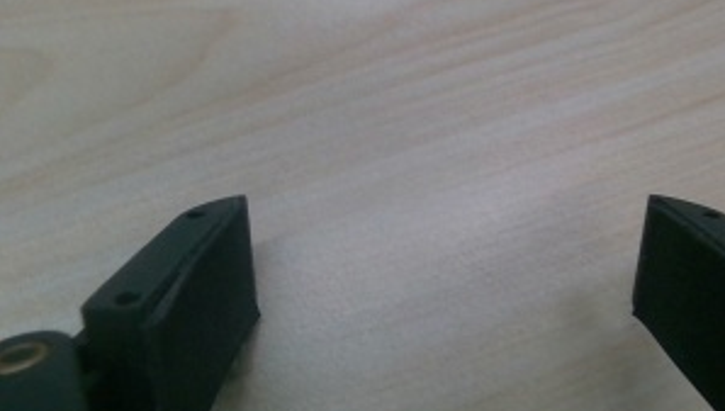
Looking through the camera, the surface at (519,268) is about 113mm away.
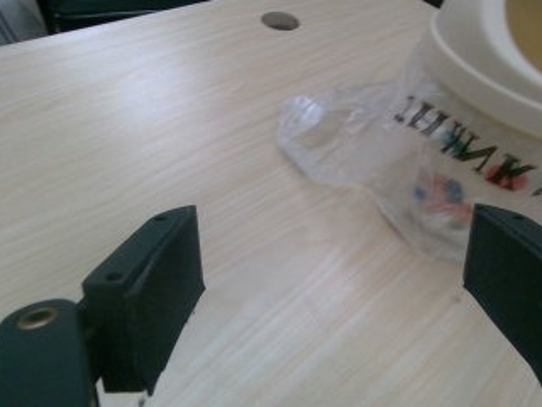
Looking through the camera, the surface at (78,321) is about 65mm away.
